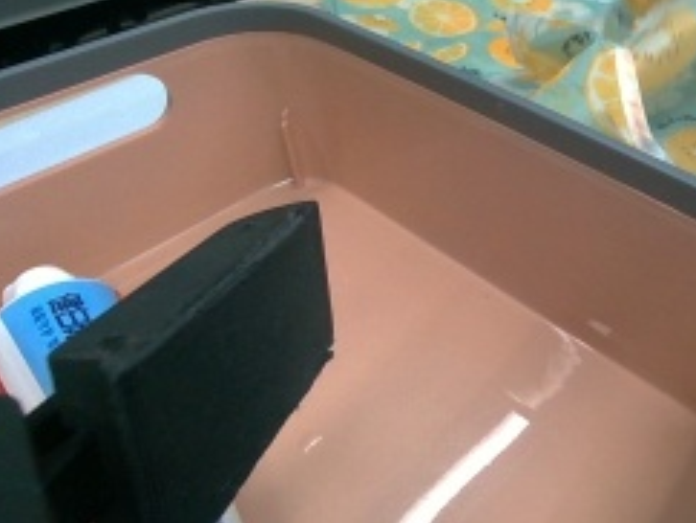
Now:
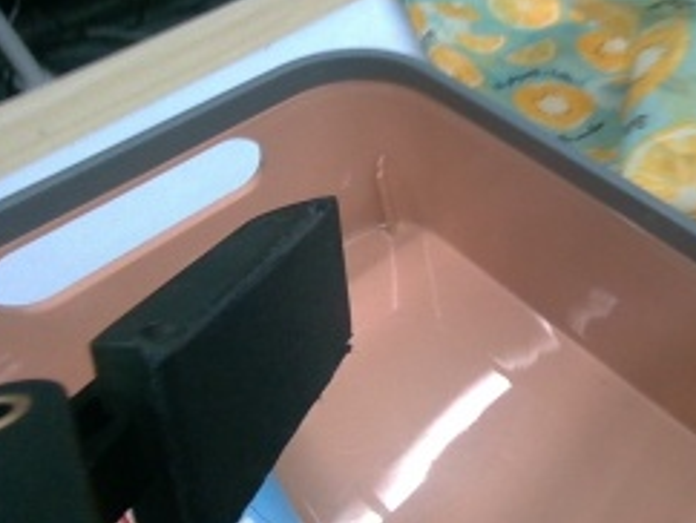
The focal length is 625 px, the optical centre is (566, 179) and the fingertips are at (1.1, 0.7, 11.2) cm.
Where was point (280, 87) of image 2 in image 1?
[192, 29]
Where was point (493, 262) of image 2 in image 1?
[405, 215]
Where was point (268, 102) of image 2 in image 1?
[179, 42]
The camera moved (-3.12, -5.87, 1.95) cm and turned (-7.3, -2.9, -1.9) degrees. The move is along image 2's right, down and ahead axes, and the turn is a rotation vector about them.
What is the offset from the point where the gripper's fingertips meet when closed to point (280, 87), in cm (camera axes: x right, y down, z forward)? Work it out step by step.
In image 1: (192, 29)
Lens distortion: small
With the camera's turn undone = (192, 29) rotated by (7.3, 2.9, 1.9) degrees = (226, -65)
Parallax in y = -65 - 87 = -152 px
Pixels from centre = -65 - 179 = -244 px
Depth = (focal length · move down - pixels from centre · move ahead) / parallax = (625 · (-5.87) - (-244) · 1.95) / (-152) = (-3668.75 - (-475.8)) / (-152) = -3192.95 / (-152) = 21.0 cm
Right of the camera = (x - centre x) · depth / focal length = (280 - 566) · 21.0 / 625 = -9.6 cm
Down from the camera = (y - centre y) · depth / focal length = (87 - 179) · 21.0 / 625 = -3.1 cm
Offset = (right, down, depth) - fingertips = (-9.6, -3.1, 21.0) - (1.1, 0.7, 11.2) = (-10.7, -3.8, 9.8) cm
Between the fingers? no
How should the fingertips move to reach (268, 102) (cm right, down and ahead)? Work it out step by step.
In image 1: (179, 42)
Lens distortion: small
With the camera's turn undone = (179, 42) rotated by (7.3, 2.9, 1.9) degrees = (214, -51)
Parallax in y = -51 - 102 = -153 px
Pixels from centre = -51 - 179 = -230 px
Depth = (focal length · move down - pixels from centre · move ahead) / parallax = (625 · (-5.87) - (-230) · 1.95) / (-153) = (-3668.75 - (-448.5)) / (-153) = -3220.25 / (-153) = 21.0 cm
Right of the camera = (x - centre x) · depth / focal length = (268 - 566) · 21.0 / 625 = -10.0 cm
Down from the camera = (y - centre y) · depth / focal length = (102 - 179) · 21.0 / 625 = -2.6 cm
Offset = (right, down, depth) - fingertips = (-10.0, -2.6, 21.0) - (1.1, 0.7, 11.2) = (-11.1, -3.3, 9.8) cm
Between the fingers? no
